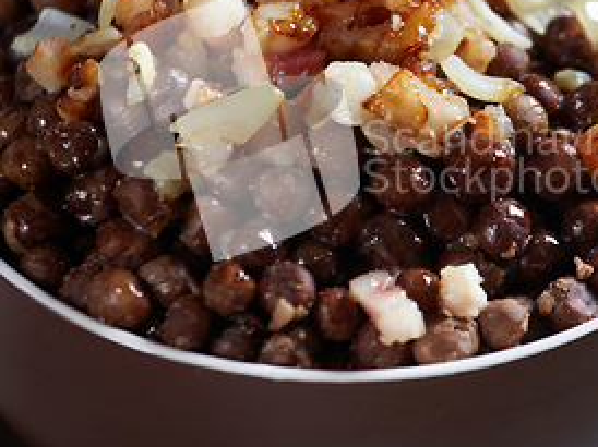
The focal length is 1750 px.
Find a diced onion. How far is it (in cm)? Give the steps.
Position in the image: (230, 116)
Edges: (173, 131), (282, 97)
Span in pixels = √((282 - 173)² + (131 - 97)²) = 114 px
Physical span ≈ 1.9 cm
Distance = focal length × physical span / span in pixels = 1750 × 1.9 / 114 = 29.2 cm
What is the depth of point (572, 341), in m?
0.27
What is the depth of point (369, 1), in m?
0.30
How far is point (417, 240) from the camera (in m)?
0.29
